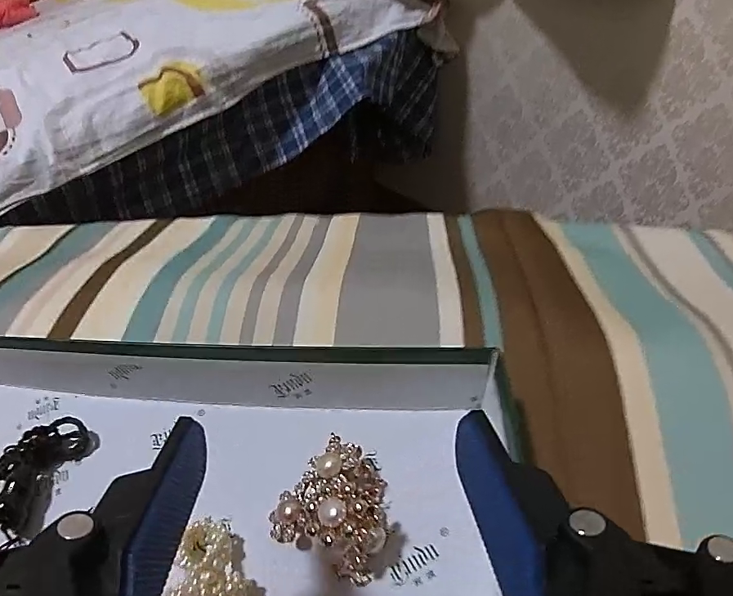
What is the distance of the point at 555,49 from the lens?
2.059 feet

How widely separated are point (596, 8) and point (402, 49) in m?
0.305

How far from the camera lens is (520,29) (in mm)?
651

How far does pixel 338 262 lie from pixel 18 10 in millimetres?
2026

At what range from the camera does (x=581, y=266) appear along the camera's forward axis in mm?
268

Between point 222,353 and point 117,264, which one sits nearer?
point 222,353

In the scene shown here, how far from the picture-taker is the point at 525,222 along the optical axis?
31.2 centimetres

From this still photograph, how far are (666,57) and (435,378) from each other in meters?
0.595

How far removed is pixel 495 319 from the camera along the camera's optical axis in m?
0.221

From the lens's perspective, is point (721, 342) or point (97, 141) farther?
point (97, 141)

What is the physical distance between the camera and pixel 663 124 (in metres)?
0.564

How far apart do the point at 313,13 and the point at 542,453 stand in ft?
2.171

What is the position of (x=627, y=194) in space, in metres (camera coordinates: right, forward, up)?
(0.394, 0.666, 0.153)

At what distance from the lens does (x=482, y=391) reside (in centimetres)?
18.5

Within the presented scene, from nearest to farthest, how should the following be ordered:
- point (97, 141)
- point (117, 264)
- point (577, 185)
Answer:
point (117, 264)
point (97, 141)
point (577, 185)

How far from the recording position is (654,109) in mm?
563

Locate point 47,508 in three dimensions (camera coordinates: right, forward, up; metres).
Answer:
(-0.127, 0.159, -0.085)

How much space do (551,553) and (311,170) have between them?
74.5 centimetres

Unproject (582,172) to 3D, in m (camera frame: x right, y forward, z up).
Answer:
(0.338, 0.712, 0.194)

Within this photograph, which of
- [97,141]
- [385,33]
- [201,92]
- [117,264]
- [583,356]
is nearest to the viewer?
[583,356]

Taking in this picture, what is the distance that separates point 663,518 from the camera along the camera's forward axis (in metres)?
0.149

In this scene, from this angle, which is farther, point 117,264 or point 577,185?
point 577,185

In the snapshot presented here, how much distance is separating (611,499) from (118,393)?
0.677 feet
